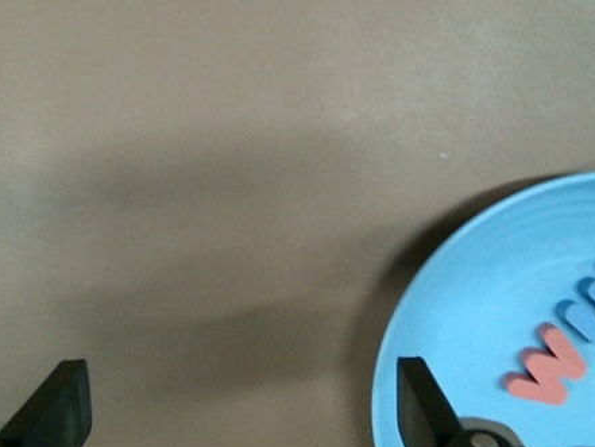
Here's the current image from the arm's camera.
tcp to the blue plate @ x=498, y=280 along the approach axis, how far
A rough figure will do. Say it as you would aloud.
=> sixty-five millimetres
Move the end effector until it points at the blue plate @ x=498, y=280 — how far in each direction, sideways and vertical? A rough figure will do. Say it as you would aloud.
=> right by one hundred nine millimetres and up by six millimetres
